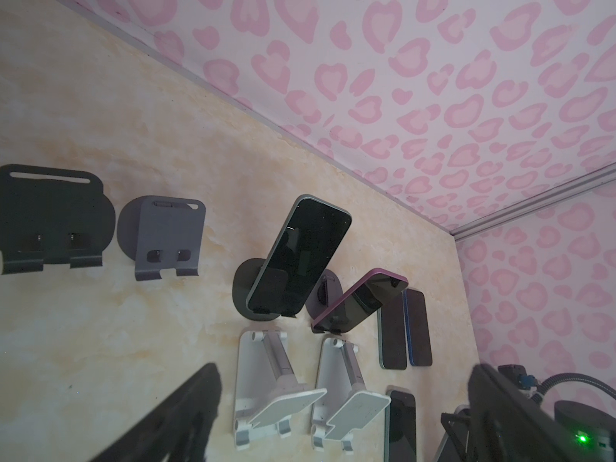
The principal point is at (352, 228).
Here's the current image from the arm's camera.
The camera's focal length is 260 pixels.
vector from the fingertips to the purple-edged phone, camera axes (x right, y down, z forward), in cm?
(4.9, 1.5, 24.4)
